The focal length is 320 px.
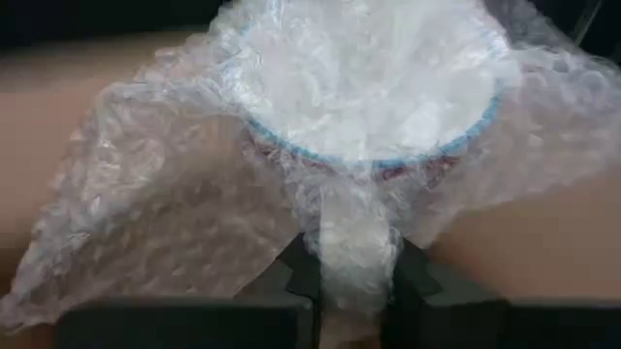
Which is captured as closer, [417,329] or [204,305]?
[204,305]

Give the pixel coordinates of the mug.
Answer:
(374, 92)

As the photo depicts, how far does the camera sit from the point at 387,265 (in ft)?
0.24

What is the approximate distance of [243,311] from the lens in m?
0.03

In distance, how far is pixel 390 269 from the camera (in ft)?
0.24

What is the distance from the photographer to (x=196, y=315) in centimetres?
3.4

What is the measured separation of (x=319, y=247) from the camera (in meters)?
0.08

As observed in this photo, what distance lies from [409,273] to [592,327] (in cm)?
3.3

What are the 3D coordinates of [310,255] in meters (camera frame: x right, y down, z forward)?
(0.000, 0.019, 0.075)

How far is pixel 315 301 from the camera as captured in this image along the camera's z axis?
5.8 centimetres

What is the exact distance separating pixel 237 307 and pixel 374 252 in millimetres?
46

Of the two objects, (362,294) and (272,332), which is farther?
(362,294)

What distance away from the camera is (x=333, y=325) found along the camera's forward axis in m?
0.07

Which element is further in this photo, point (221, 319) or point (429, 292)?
point (429, 292)

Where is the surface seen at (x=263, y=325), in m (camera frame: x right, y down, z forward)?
(-0.005, 0.017, 0.035)

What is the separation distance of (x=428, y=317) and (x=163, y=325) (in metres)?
0.04

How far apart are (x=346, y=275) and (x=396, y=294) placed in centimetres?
1.2

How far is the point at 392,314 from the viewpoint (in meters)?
0.07
